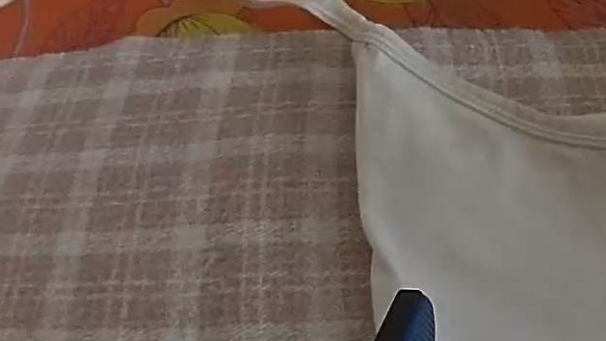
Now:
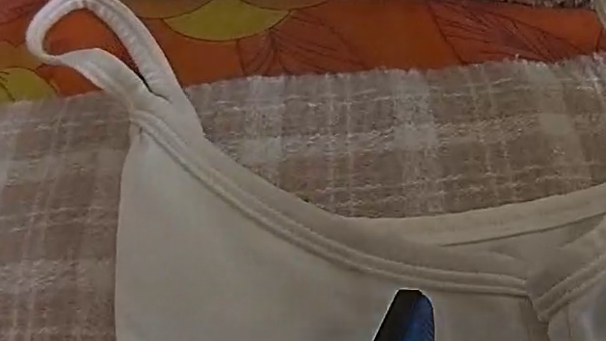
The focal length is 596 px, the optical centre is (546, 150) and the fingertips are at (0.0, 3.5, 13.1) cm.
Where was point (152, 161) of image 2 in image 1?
[383, 66]
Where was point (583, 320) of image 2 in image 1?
out of view
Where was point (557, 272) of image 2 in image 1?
out of view
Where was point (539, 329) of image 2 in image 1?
out of view
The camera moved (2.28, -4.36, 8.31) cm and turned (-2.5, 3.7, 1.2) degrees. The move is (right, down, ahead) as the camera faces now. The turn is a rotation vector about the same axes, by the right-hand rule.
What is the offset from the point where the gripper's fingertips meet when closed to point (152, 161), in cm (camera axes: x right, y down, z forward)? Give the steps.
In image 1: (383, 66)
Lens distortion: too large to triangulate
Estimated depth: about 12.9 cm
Right of the camera: about -10.2 cm
Down from the camera: about 0.3 cm
From the fingertips = (right, down, depth) - fingertips = (-10.2, 0.3, 12.9) - (0.0, 3.5, 13.1) = (-10.2, -3.2, -0.2) cm
If I closed now, would that point be between the fingertips? no
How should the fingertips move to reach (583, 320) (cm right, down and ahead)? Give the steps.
In image 1: out of view, so can't triangulate
Estimated depth: about 14.8 cm
Right of the camera = (x - centre x) * depth / focal length = (583 - 546) * 14.8 / 596 = 0.9 cm
Down from the camera = (y - centre y) * depth / focal length = (320 - 150) * 14.8 / 596 = 4.2 cm
From the fingertips = (right, down, depth) - fingertips = (0.9, 4.2, 14.8) - (0.0, 3.5, 13.1) = (0.9, 0.7, 1.7) cm
If I closed now, would that point be between the fingertips? maybe
